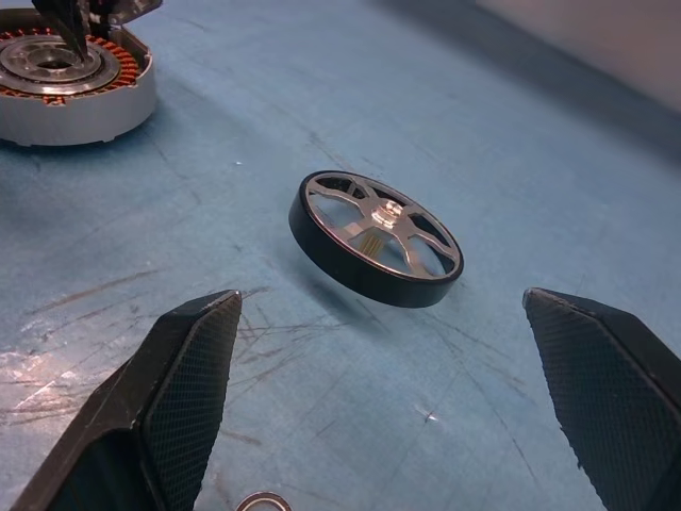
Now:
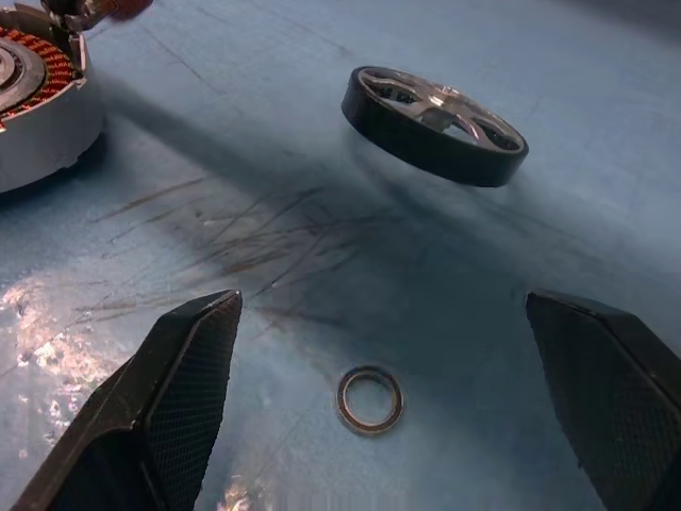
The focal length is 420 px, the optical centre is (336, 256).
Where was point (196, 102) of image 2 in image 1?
[157, 186]
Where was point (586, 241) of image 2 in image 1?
[513, 359]
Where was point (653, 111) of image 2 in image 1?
[604, 218]
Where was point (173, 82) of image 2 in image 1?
[140, 163]
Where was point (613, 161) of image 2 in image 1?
[556, 271]
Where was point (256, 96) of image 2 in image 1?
[218, 183]
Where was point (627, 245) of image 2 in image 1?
hidden
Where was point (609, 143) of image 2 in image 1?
[555, 251]
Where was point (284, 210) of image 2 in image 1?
hidden
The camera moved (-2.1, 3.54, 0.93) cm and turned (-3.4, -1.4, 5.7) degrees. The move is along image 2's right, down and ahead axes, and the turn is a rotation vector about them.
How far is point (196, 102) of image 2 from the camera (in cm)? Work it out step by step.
Match in image 1: (157, 186)
Lens distortion: small
Without the rotation = (157, 186) rotated by (3.4, 1.4, -5.7) degrees = (160, 179)
Shift in y = 179 − 102 = 77 px
Pixels from centre = 179 − 256 = -77 px
Depth = (focal length × move down − pixels from centre × move ahead) ÷ shift = (420 × 3.54 − (-77) × 0.93) ÷ 77 = (1486.8 − (-71.61)) ÷ 77 = 1558.41 ÷ 77 = 20.2 cm
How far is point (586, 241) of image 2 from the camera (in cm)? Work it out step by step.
Match in image 1: (513, 359)
Lens distortion: small
Without the rotation = (513, 359) rotated by (3.4, 1.4, -5.7) degrees = (531, 315)
Shift in y = 315 − 241 = 74 px
Pixels from centre = 315 − 256 = 59 px
Depth = (focal length × move down − pixels from centre × move ahead) ÷ shift = (420 × 3.54 − 59 × 0.93) ÷ 74 = (1486.8 − 54.87) ÷ 74 = 1431.93 ÷ 74 = 19.4 cm
